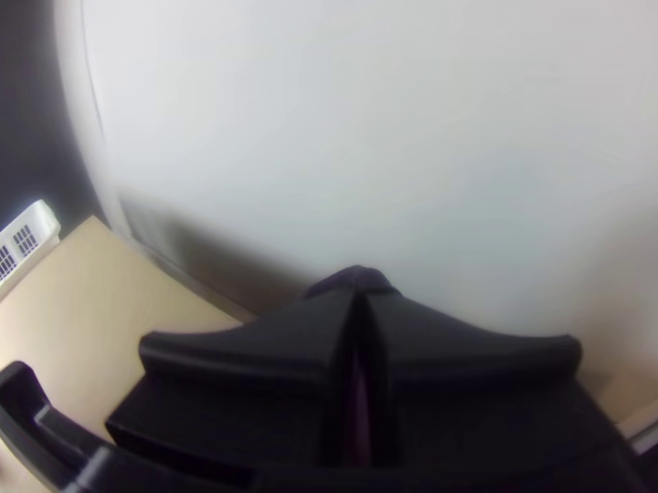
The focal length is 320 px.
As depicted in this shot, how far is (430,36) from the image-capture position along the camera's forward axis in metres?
0.259

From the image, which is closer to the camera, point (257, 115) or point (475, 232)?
point (475, 232)

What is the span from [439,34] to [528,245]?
28.1 centimetres

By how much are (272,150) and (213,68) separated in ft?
0.594

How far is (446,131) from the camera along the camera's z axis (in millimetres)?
318

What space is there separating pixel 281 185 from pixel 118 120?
0.667 meters

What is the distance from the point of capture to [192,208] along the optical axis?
0.733 meters

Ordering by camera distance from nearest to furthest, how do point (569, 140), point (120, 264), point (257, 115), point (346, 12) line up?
point (569, 140) → point (346, 12) → point (257, 115) → point (120, 264)

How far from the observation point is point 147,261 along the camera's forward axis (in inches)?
21.20

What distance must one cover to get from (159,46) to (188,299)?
50.1cm

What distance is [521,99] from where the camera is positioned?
25.0 cm

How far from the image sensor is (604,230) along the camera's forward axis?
276mm

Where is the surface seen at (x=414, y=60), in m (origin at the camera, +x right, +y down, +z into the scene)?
(0.089, -0.198, 0.284)

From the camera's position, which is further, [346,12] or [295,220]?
[295,220]

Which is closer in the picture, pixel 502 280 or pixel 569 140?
pixel 569 140

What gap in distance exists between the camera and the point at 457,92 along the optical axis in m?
0.284

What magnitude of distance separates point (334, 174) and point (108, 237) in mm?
542

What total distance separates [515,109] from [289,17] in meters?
0.297

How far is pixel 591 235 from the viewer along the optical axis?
0.950ft

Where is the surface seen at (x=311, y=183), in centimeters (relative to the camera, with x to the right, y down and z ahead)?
(-2.8, -9.6, 47.2)

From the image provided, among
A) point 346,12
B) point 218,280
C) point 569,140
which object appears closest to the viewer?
point 569,140

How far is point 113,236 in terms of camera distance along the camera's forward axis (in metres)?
0.591

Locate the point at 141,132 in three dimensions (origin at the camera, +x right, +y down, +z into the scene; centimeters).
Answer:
(-50.7, -28.0, 68.4)
